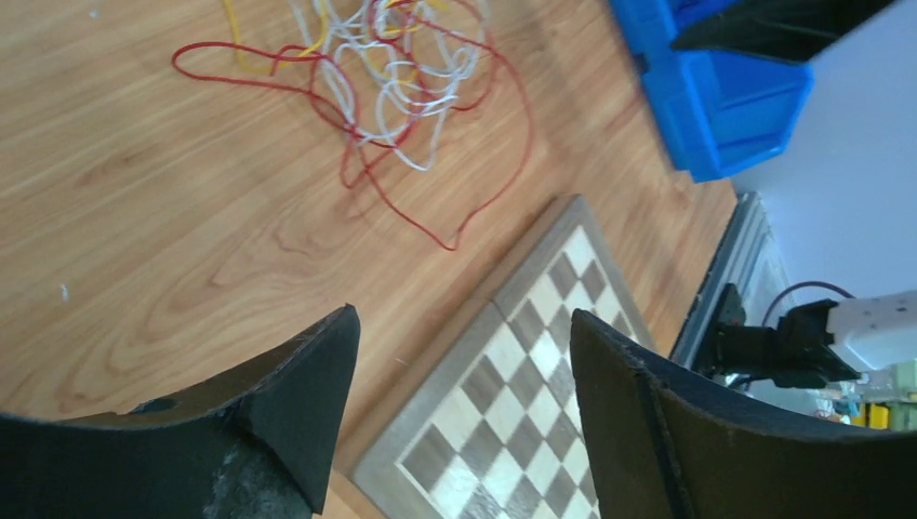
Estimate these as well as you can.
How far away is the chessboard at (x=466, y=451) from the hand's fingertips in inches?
7.3
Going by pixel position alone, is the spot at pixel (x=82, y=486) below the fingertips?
yes
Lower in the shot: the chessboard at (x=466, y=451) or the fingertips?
the chessboard at (x=466, y=451)
